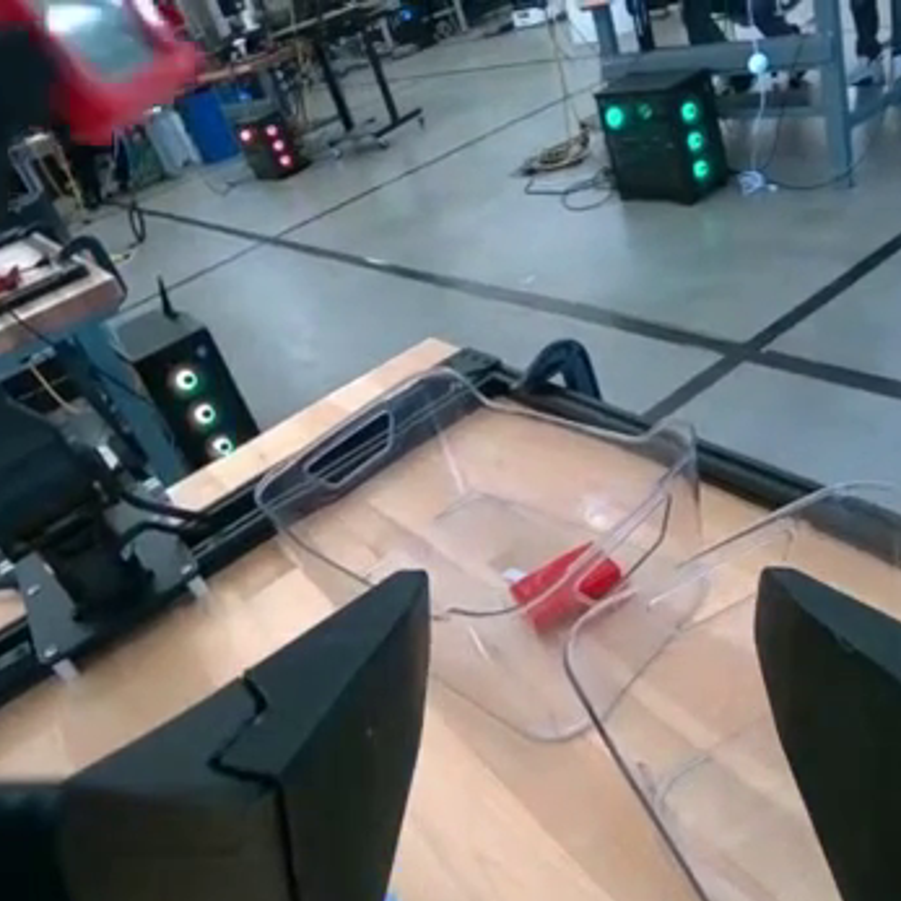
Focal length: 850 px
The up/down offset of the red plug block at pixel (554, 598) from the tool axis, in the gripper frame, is 20 cm down.
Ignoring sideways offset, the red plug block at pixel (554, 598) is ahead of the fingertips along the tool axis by 36 cm.
